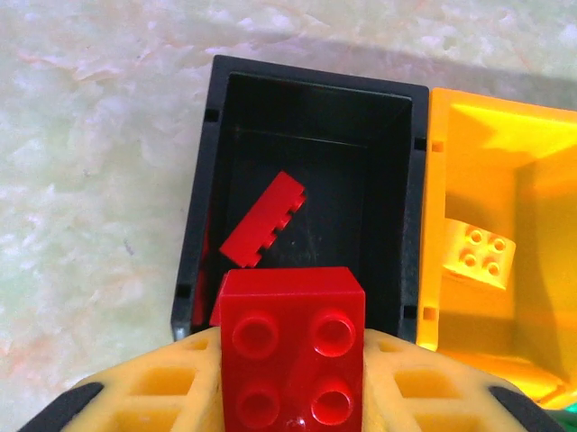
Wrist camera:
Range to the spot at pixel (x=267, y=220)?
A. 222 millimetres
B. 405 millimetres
A

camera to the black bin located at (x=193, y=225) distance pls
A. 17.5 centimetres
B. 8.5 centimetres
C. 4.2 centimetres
A

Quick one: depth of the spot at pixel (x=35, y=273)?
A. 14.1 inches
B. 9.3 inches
B

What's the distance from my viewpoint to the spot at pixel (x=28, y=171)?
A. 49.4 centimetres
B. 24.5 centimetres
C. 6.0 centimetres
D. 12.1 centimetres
B

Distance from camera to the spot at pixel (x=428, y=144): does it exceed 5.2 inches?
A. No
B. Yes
B

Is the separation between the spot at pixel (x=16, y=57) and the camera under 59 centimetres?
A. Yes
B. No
A

